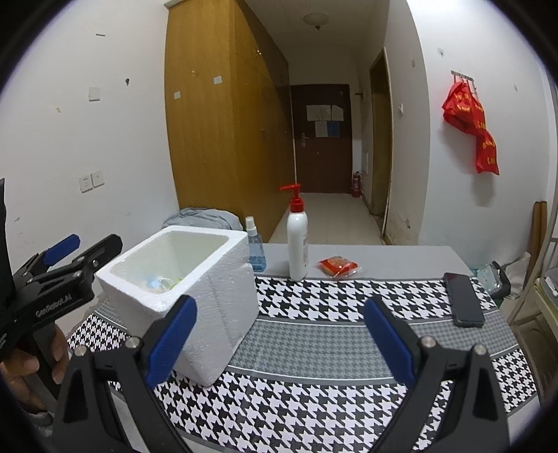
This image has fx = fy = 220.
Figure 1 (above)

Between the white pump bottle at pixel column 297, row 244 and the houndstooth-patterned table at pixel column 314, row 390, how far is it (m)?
~0.270 m
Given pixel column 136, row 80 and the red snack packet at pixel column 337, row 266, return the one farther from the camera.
Pixel column 136, row 80
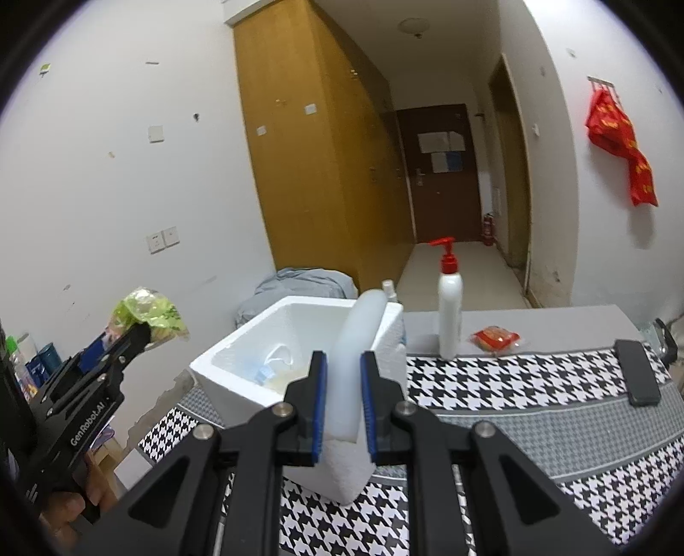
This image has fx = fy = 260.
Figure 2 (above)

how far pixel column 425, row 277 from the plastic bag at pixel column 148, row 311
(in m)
~2.723 m
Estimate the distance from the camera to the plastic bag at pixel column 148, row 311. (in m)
~0.150 m
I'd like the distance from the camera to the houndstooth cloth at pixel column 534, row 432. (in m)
~0.229 m
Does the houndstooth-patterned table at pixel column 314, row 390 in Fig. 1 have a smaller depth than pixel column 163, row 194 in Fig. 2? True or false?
True
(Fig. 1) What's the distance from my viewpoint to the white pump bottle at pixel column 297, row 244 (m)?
~0.419 m
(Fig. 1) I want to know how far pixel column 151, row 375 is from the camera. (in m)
~0.057 m
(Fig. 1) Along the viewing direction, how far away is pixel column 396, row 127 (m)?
~1.534 m
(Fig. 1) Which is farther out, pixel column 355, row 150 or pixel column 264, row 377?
Pixel column 355, row 150
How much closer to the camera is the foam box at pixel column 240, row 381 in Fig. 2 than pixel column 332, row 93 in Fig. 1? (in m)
2.848 m
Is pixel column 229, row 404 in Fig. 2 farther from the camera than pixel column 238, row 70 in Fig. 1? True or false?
False
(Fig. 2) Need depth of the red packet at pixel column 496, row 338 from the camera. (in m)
~0.392 m
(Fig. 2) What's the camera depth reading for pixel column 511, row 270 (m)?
~2.424 m
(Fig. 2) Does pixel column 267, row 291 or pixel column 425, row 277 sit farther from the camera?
Pixel column 425, row 277
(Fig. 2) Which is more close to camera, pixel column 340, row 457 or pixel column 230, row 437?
Pixel column 230, row 437
